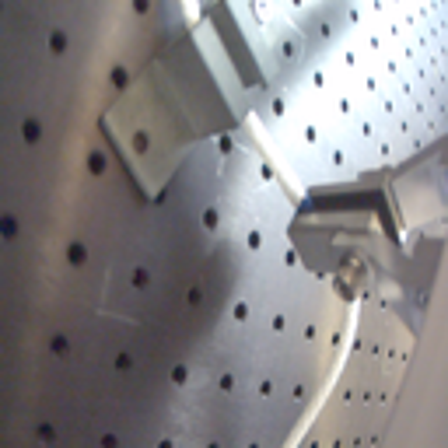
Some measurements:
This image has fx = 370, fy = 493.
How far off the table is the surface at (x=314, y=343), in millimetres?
0mm.
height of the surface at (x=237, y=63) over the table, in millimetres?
18mm.
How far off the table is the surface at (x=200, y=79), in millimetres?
21mm.
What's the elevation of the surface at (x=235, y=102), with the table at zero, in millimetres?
28mm.
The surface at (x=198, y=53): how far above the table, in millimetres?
27mm.
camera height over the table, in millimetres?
125mm.
